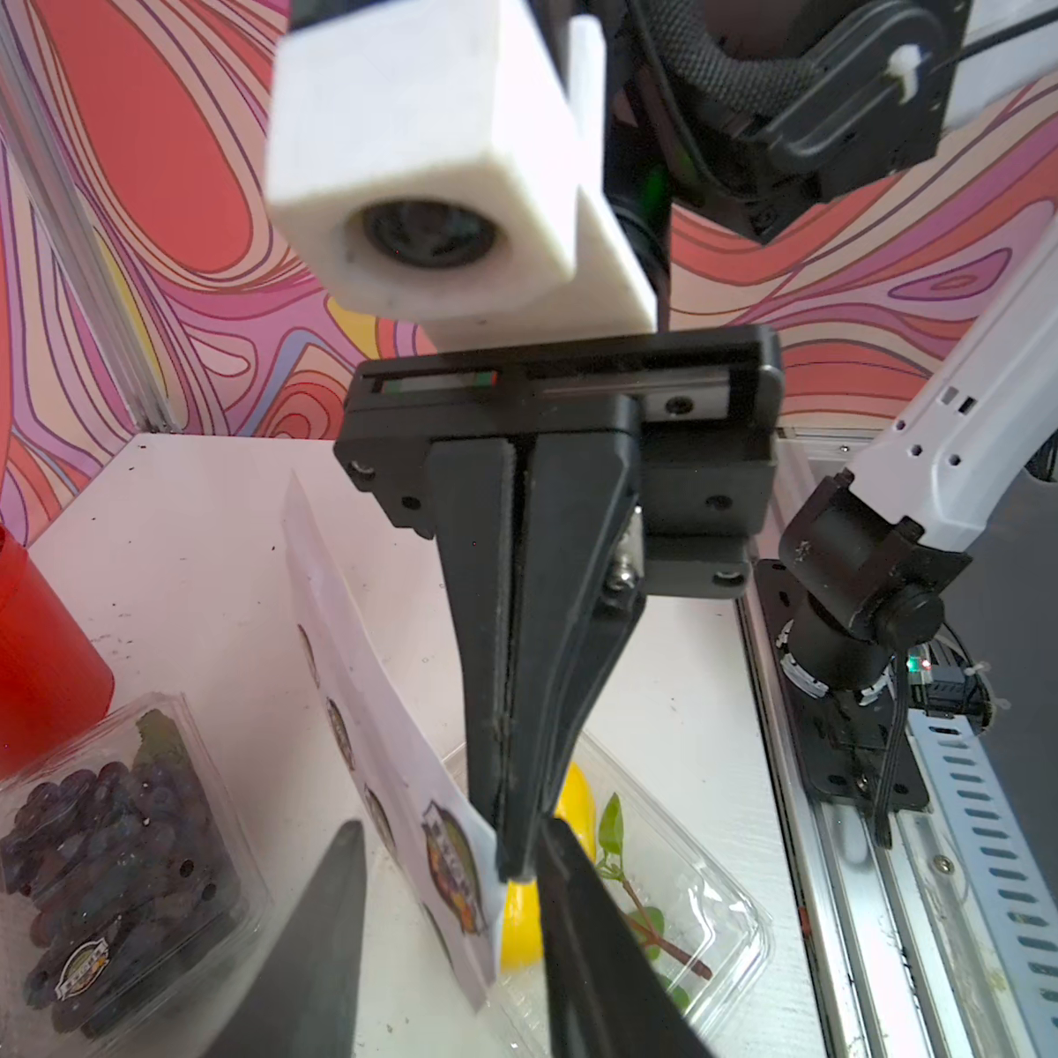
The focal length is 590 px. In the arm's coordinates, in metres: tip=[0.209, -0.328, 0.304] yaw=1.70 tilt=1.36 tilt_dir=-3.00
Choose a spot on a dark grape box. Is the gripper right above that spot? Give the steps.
Dark grape box: at (113, 869)
Going straight down, the gripper lands at: (462, 913)
Error right in the image ≈ -0.203 m
Error up in the image ≈ 0.097 m
Image right, in the arm's axes = (cos(yaw), sin(yaw)) = (cos(1.70), sin(1.70)) = (-0.129, 0.992)
Image up, in the arm's axes = (-sin(yaw), cos(yaw)) = (-0.992, -0.129)
Move = error right · image right + error up · image up = -0.203 · (-0.129, 0.992) + 0.097 · (-0.992, -0.129) = (-0.070, -0.214) m
New position = tip + move = (0.209, -0.328) + (-0.070, -0.214) = (0.139, -0.542) m
Distance to move = √((-0.070)² + (-0.214)²) = 0.225 m
Lined up (within 0.02 m)? 0.225 ≥ 0.02, so no
